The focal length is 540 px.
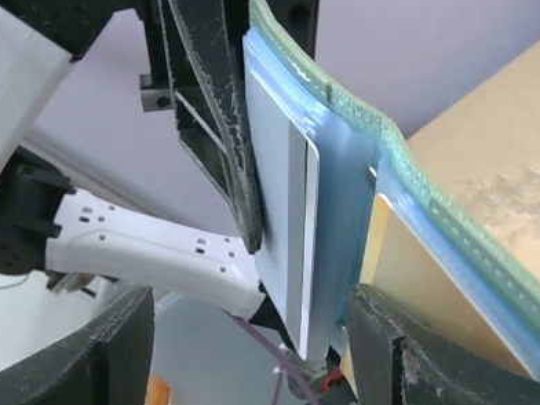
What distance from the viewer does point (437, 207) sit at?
0.112m

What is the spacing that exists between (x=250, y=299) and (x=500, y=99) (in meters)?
0.373

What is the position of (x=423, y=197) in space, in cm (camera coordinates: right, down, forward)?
(3.2, -0.1, 11.5)

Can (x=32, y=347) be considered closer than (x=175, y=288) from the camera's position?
No

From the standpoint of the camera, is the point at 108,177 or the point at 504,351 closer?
the point at 504,351

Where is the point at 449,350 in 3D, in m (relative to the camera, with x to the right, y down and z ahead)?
(0.031, 0.026, 0.094)

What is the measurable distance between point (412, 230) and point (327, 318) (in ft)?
0.206

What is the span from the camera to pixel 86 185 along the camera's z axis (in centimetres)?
78.2

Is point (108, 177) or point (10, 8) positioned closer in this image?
point (10, 8)

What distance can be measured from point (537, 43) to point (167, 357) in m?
0.700

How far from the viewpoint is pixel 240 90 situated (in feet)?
0.617

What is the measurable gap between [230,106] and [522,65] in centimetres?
54.9

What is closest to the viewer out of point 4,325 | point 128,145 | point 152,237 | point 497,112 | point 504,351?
point 504,351

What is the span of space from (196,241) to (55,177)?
0.439ft

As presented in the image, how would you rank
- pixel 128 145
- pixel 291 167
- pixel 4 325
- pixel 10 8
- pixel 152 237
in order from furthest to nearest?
pixel 4 325 → pixel 128 145 → pixel 152 237 → pixel 10 8 → pixel 291 167

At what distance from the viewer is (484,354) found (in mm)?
106

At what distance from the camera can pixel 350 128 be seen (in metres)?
0.131

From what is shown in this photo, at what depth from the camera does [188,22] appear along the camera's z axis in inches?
7.32

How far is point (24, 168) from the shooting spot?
1.457 ft

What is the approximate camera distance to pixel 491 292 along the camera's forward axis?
0.100 meters

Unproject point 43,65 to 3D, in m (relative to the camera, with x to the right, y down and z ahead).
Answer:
(-0.137, -0.083, 0.326)

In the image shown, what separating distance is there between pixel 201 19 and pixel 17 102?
21.8 centimetres

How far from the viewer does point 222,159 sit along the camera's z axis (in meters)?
0.203
